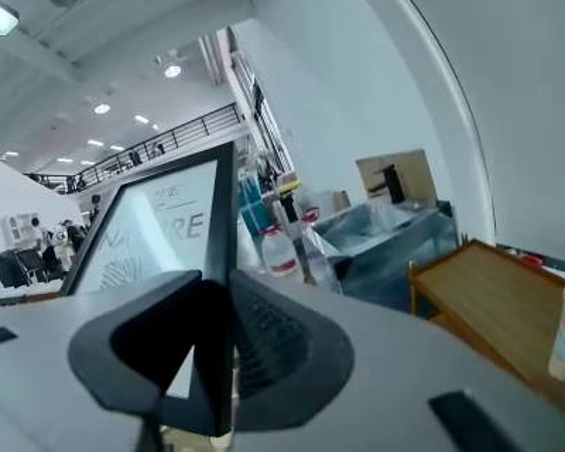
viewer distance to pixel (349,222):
1.20 m
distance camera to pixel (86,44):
0.94 m
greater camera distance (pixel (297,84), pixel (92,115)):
pixel (92,115)
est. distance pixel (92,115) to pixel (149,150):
2.20 m
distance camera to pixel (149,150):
5.79 m
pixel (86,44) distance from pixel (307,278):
2.93 m
